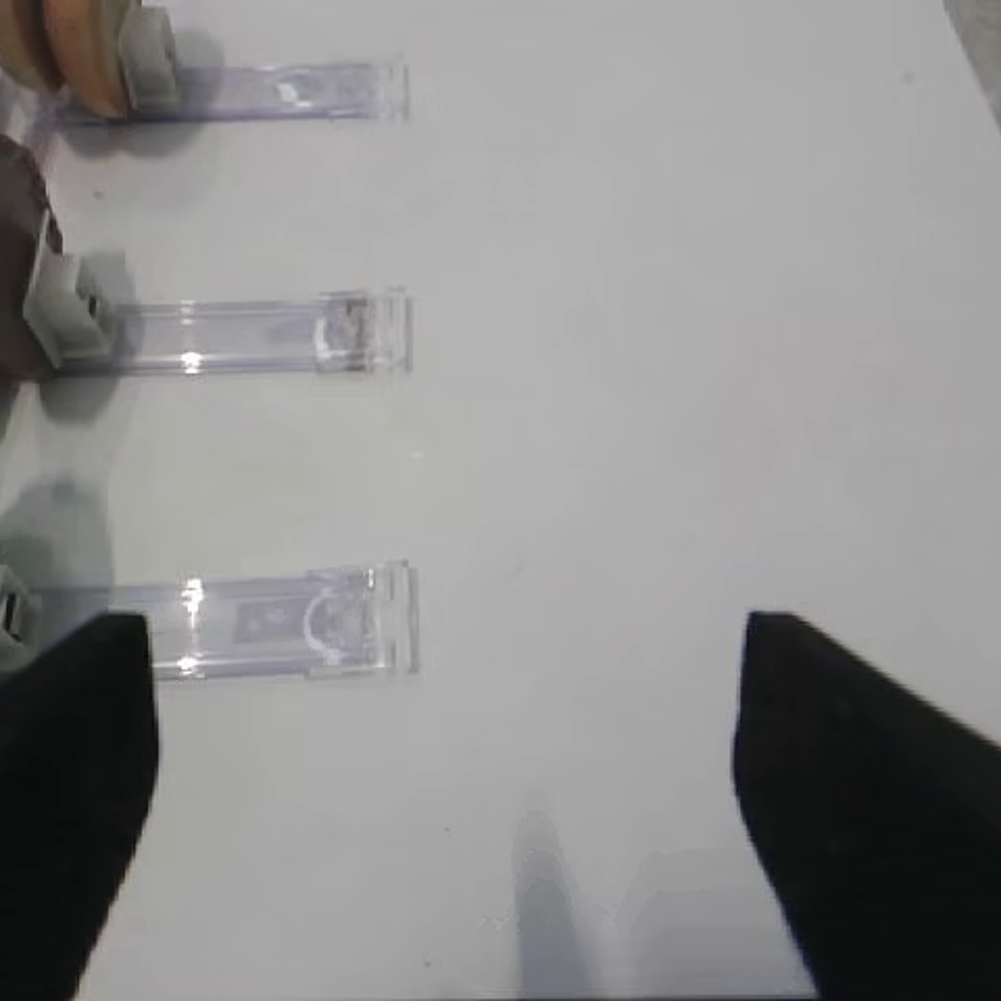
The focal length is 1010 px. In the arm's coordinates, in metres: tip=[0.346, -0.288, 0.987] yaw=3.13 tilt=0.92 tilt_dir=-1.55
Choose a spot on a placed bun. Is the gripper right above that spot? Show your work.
Placed bun: at (17, 36)
Spot straight below the gripper: (469, 919)
Error right in the image ~ -0.178 m
Error up in the image ~ 0.318 m
Image right, in the arm's axes = (cos(yaw), sin(yaw)) = (cos(3.13), sin(3.13)) = (-1.000, 0.012)
Image up, in the arm's axes = (-sin(yaw), cos(yaw)) = (-0.012, -1.000)
Move = error right * image right + error up * image up = -0.178 * (-1.000, 0.012) + 0.318 * (-0.012, -1.000) = (0.174, -0.320) m
Goal = tip + move = (0.346, -0.288) + (0.174, -0.320) = (0.520, -0.608) m
Distance to move = sqrt(0.174**2 + (-0.320)**2) = 0.364 m
Lined up (within 0.02 m)? 0.364 >= 0.02, so no
